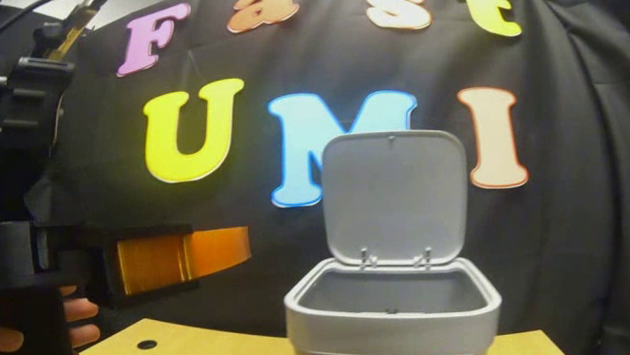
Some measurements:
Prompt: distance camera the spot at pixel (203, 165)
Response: 71 cm.

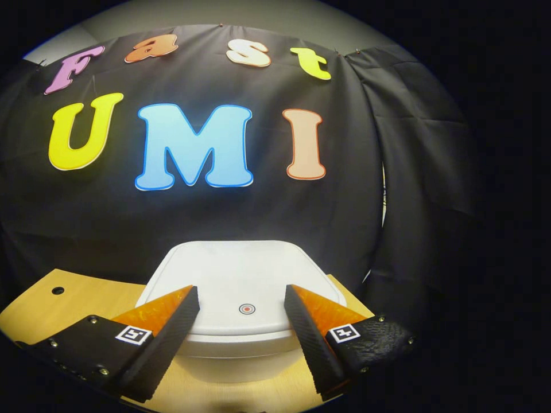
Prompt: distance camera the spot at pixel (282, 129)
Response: 58 cm.

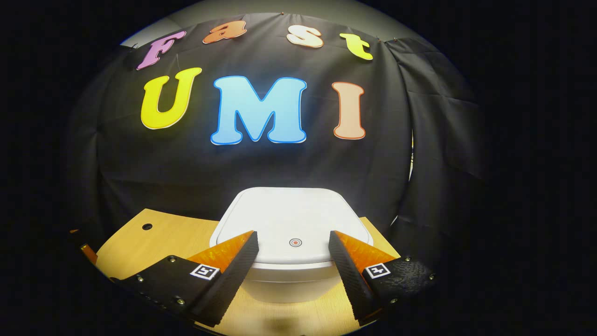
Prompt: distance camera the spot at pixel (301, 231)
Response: 17 cm.

